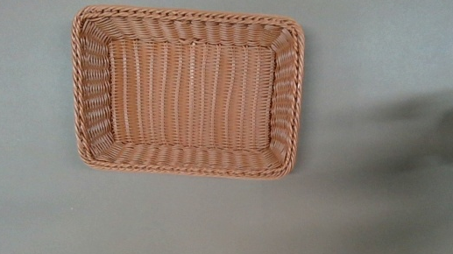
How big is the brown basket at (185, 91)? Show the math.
Physical size ~ 34.6 cm
Edges: (74, 85), (300, 98)
Size in pixels = sqrt((300 - 74)**2 + (98 - 85)**2) = 226 px
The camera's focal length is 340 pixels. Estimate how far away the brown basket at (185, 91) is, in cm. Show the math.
Distance from the camera = focal length * physical size / size in pixels = 340 * 34.6 / 226 = 52.1 cm
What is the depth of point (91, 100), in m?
0.543
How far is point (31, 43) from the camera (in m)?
0.557
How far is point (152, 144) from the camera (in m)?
0.589
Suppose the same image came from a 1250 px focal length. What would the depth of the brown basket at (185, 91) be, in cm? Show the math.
Distance from the camera = focal length * physical size / size in pixels = 1250 * 34.6 / 226 = 191.4 cm
